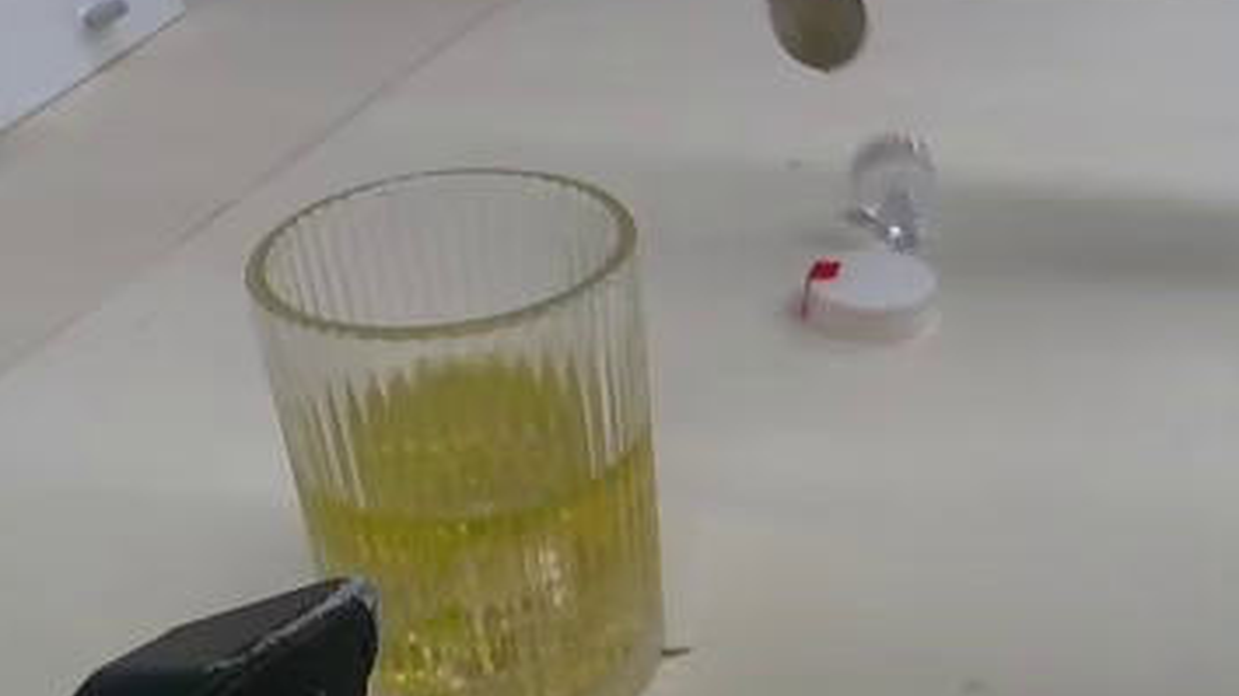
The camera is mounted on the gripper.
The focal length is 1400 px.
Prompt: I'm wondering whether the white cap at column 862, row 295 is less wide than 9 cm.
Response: yep

